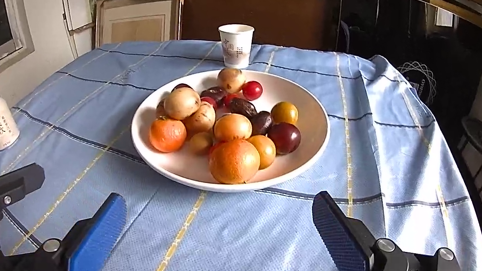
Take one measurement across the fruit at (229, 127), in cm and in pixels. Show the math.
Real size: about 4.1 cm
Edges: (213, 130), (251, 124)
Size in pixels = sqrt((251 - 213)^2 + (130 - 124)^2) = 38 px
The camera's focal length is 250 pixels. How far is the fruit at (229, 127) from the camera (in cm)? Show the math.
Distance = focal length * real size / size in pixels = 250 * 4.1 / 38 = 27.0 cm
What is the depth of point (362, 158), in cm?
27.6
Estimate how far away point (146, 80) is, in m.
0.48
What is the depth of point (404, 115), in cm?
34.4
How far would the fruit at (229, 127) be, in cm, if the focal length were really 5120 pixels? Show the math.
Distance = focal length * real size / size in pixels = 5120 * 4.1 / 38 = 552.4 cm
